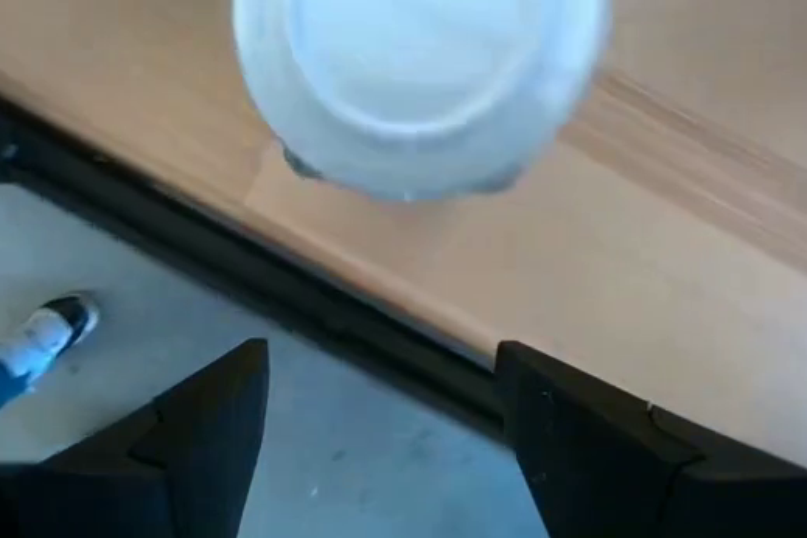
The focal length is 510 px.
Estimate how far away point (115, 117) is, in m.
0.178
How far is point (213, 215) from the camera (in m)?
0.181
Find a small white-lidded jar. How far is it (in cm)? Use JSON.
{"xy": [415, 92], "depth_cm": 6.0}
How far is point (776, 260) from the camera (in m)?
0.157
